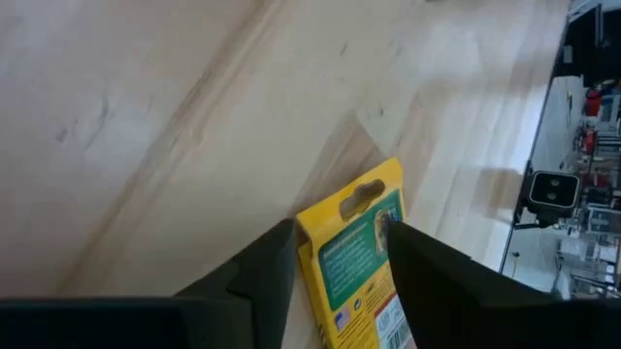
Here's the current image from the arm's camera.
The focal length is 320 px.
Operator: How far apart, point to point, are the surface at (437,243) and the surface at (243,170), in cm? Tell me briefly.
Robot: approx 6.5 cm
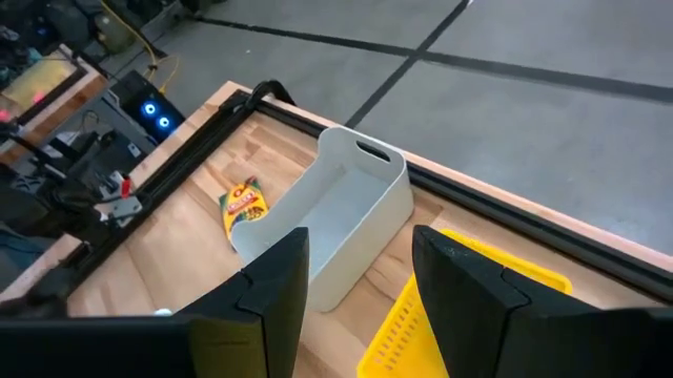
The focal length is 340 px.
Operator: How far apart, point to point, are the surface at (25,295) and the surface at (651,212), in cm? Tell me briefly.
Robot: approx 148.8 cm
